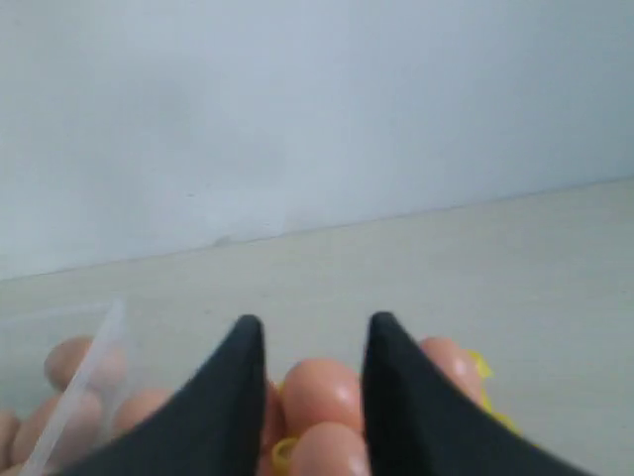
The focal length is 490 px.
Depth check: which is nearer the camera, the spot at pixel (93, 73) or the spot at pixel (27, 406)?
spot at pixel (27, 406)
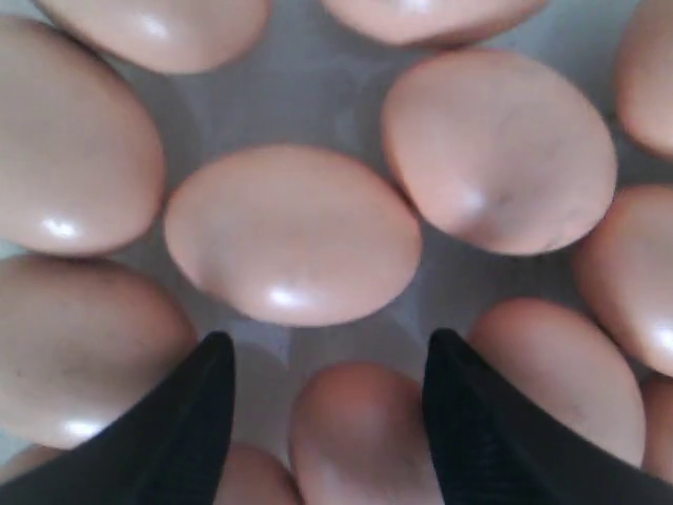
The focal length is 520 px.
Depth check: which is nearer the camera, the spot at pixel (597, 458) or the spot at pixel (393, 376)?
spot at pixel (597, 458)
